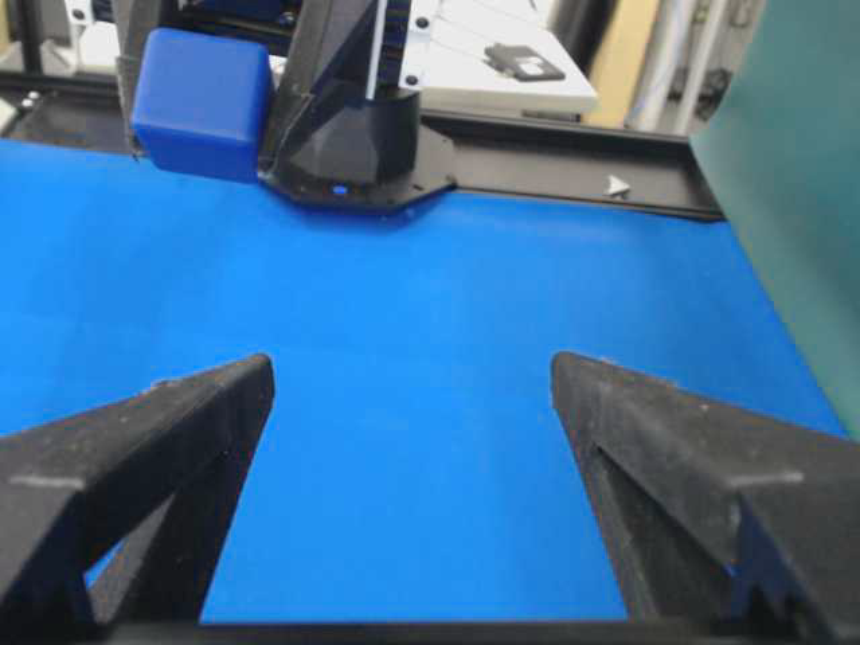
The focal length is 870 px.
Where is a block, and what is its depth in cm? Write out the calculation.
Location: (203, 85)
Opposite edges: (189, 172), (212, 37)
Size in pixels = sqrt((212 - 189)^2 + (172 - 37)^2) = 137 px
True size ≈ 4.5 cm
Distance from the camera = focal length * true size / size in pixels = 870 * 4.5 / 137 = 28.6 cm
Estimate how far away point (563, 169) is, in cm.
85.2
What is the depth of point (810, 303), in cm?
66.5
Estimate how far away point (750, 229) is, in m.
0.778
